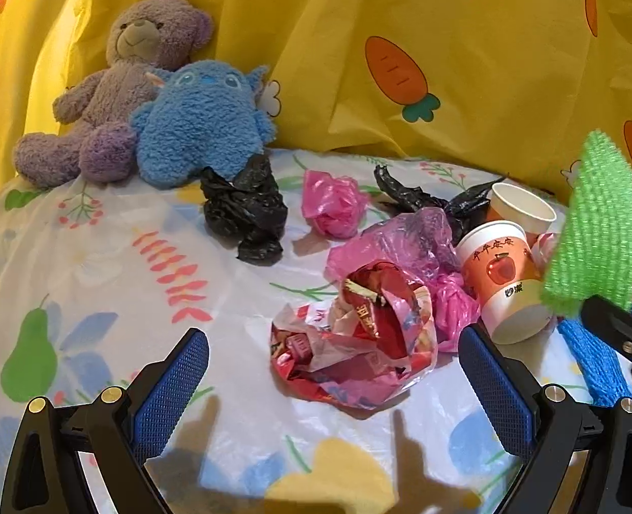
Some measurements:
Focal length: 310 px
Is pixel [160, 61] farther from the camera than the floral-print tablecloth at [99, 246], or is it the other way around?
Answer: Pixel [160, 61] sits farther back.
Can you tell how far pixel [343, 326] is from the camera?
Answer: Around 14.1 centimeters.
Let me know the depth of pixel [252, 353].
Answer: Looks like 18.4 centimeters.
